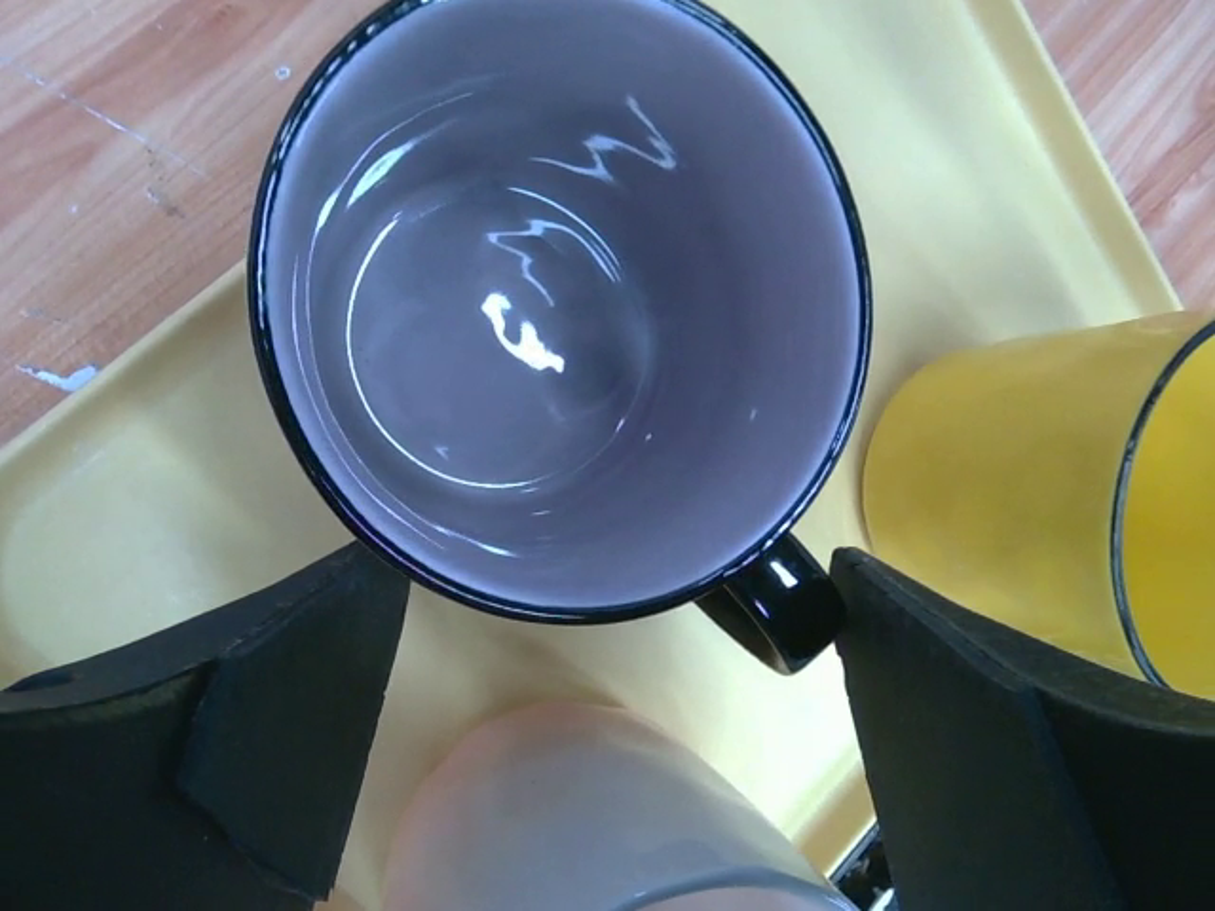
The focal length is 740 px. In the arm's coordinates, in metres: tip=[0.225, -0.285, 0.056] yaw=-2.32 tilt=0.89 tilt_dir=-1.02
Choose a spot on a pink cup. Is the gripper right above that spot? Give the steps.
Pink cup: pixel (570, 817)
Where the gripper would land: (615, 554)
Gap right in the picture ~ -0.014 m
Gap up in the picture ~ -0.044 m
Picture right, in the arm's axes = (cos(yaw), sin(yaw)) = (cos(-2.32), sin(-2.32)) = (-0.681, -0.732)
Picture up, in the arm's axes = (-sin(yaw), cos(yaw)) = (0.732, -0.681)
Move = gap right * picture right + gap up * picture up = -0.014 * (-0.681, -0.732) + (-0.044) * (0.732, -0.681) = (-0.023, 0.040) m
Target = tip + move = (0.225, -0.285) + (-0.023, 0.040) = (0.202, -0.245) m
Length of the move = sqrt((-0.023)**2 + 0.040**2) = 0.046 m
Lined up (within 0.02 m)? 0.046 >= 0.02, so no
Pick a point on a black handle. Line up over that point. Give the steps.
Black handle: pixel (775, 604)
Where the gripper would land: (615, 554)
Gap right in the picture ~ 0.018 m
Gap up in the picture ~ -0.005 m
Picture right, in the arm's axes = (cos(yaw), sin(yaw)) = (cos(-2.32), sin(-2.32)) = (-0.681, -0.732)
Picture up, in the arm's axes = (-sin(yaw), cos(yaw)) = (0.732, -0.681)
Move = gap right * picture right + gap up * picture up = 0.018 * (-0.681, -0.732) + (-0.005) * (0.732, -0.681) = (-0.016, -0.010) m
Target = tip + move = (0.225, -0.285) + (-0.016, -0.010) = (0.209, -0.295) m
Length of the move = sqrt((-0.016)**2 + (-0.010)**2) = 0.019 m
Lined up before the move (within 0.02 m)? 0.019 < 0.02, so yes
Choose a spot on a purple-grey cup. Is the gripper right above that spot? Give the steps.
Purple-grey cup: pixel (551, 285)
Where the gripper would land: (615, 554)
Gap right in the picture ~ -0.011 m
Gap up in the picture ~ 0.056 m
Picture right, in the arm's axes = (cos(yaw), sin(yaw)) = (cos(-2.32), sin(-2.32)) = (-0.681, -0.732)
Picture up, in the arm's axes = (-sin(yaw), cos(yaw)) = (0.732, -0.681)
Move = gap right * picture right + gap up * picture up = -0.011 * (-0.681, -0.732) + 0.056 * (0.732, -0.681) = (0.048, -0.030) m
Target = tip + move = (0.225, -0.285) + (0.048, -0.030) = (0.273, -0.315) m
Length of the move = sqrt(0.048**2 + (-0.030)**2) = 0.057 m
Lined up (within 0.02 m)? 0.057 >= 0.02, so no
